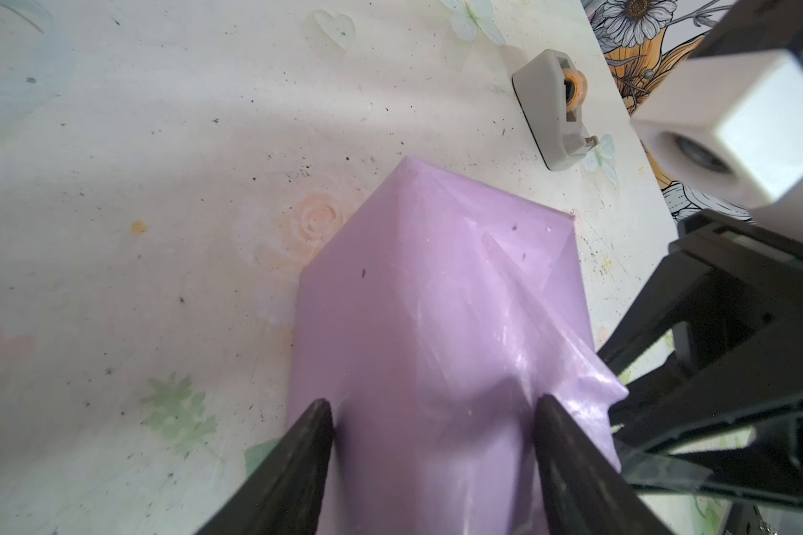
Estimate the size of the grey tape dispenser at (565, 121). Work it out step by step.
True span: about 11.8 cm
Edges: (537, 55), (581, 159)
Apparent span = sqrt((581 - 537)^2 + (159 - 55)^2) = 113 px
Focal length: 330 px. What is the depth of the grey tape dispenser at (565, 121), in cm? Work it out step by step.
Distance = focal length * true span / apparent span = 330 * 11.8 / 113 = 34.5 cm
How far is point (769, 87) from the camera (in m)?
0.068
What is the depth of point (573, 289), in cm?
11.3
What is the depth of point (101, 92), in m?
0.169
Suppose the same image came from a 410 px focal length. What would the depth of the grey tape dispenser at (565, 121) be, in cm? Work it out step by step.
Distance = focal length * true span / apparent span = 410 * 11.8 / 113 = 42.8 cm
